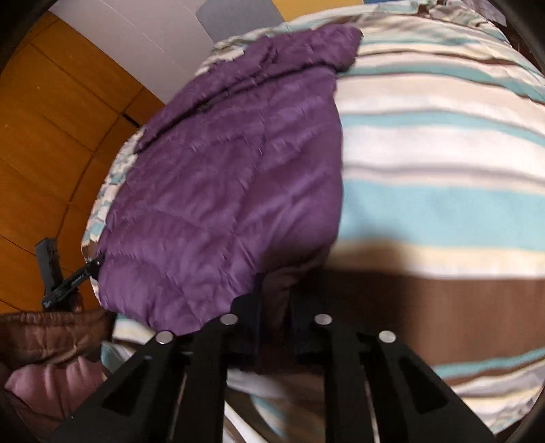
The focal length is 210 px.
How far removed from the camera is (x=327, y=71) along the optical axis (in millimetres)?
204

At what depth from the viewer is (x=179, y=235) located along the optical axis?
0.568ft

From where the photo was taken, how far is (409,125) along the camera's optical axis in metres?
0.140

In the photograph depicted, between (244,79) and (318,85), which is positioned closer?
(318,85)

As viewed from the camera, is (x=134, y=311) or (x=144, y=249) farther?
(x=144, y=249)

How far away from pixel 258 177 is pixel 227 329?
123 mm

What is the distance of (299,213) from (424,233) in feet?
0.277

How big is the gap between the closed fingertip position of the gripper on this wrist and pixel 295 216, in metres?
0.046

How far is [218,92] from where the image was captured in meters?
0.284

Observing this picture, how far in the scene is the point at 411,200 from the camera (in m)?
0.120

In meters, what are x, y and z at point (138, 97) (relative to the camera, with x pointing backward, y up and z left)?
(-1.240, 1.096, 1.119)

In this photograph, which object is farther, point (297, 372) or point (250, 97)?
point (250, 97)

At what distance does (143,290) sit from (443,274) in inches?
9.43

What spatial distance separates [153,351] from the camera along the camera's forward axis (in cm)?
5.8

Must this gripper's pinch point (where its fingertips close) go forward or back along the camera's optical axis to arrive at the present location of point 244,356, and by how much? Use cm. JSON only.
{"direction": "back", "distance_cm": 6.3}

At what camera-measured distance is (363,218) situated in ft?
0.436

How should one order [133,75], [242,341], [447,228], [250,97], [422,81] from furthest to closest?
1. [133,75]
2. [250,97]
3. [422,81]
4. [447,228]
5. [242,341]

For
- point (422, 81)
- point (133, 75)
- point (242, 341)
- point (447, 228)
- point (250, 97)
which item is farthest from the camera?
point (133, 75)

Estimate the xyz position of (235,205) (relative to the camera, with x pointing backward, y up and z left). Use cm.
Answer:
(-16.3, 1.8, 2.9)

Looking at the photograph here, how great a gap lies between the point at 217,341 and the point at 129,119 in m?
1.818

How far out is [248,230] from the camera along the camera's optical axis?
0.141 meters

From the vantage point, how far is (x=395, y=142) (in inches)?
5.59

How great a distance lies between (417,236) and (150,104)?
79.11 inches

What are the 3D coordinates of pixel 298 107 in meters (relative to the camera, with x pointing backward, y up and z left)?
(-0.193, 0.126, -0.028)

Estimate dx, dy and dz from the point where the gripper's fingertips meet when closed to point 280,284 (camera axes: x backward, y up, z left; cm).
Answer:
(1.8, 0.6, -0.4)

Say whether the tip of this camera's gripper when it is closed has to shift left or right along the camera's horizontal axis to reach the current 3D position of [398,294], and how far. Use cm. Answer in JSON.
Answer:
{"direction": "right", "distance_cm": 7.4}

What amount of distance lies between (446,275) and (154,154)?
17.54 inches
